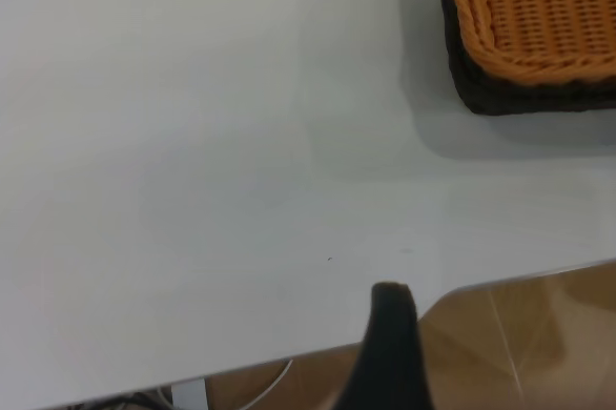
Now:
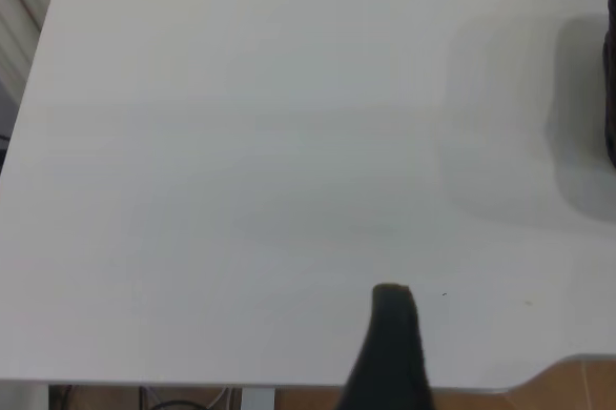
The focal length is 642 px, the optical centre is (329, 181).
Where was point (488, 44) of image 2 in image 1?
[334, 3]
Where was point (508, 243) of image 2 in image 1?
[382, 197]
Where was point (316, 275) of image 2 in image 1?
[207, 265]
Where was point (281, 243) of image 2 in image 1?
[165, 240]
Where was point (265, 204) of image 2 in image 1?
[141, 204]
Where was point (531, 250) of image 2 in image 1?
[403, 200]
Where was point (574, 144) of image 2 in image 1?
[428, 91]
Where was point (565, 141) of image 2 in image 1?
[419, 89]
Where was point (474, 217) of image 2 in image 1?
[347, 178]
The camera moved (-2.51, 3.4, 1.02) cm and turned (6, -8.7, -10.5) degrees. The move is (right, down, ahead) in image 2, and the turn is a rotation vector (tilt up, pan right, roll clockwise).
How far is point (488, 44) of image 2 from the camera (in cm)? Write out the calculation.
Same point in image 1: (334, 3)
Lens distortion: small
With the camera's turn undone = (334, 3) rotated by (-6, 8.7, 10.5) degrees = (457, 84)
Parallax in y = 84 − 44 = 40 px
Pixels from centre = 84 − 181 = -97 px
Depth = (focal length × move down − pixels from centre × move ahead) ÷ parallax = (642 × 3.4 − (-97) × 1.02) ÷ 40 = (2182.8 − (-98.94)) ÷ 40 = 2281.74 ÷ 40 = 57.0 cm
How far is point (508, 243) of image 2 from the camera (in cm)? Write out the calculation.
Same point in image 1: (382, 197)
Lens distortion: small
With the camera's turn undone = (382, 197) rotated by (-6, 8.7, 10.5) degrees = (472, 285)
Parallax in y = 285 − 243 = 42 px
Pixels from centre = 285 − 181 = 104 px
Depth = (focal length × move down − pixels from centre × move ahead) ÷ parallax = (642 × 3.4 − 104 × 1.02) ÷ 42 = (2182.8 − 106.08) ÷ 42 = 2076.72 ÷ 42 = 49.4 cm
